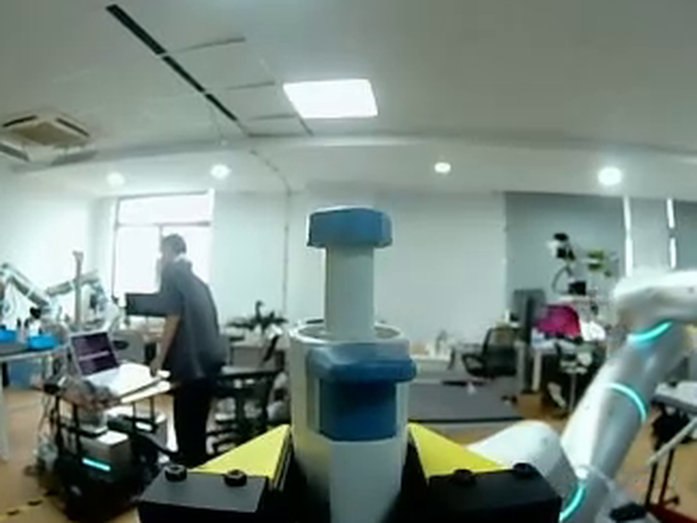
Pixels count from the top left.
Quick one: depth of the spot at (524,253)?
203.6 inches
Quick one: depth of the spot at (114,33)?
82.9 inches
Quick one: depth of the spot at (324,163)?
177.5 inches
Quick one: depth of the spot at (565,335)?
193.0 inches
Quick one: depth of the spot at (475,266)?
204.9 inches
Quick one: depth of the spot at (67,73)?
96.7 inches
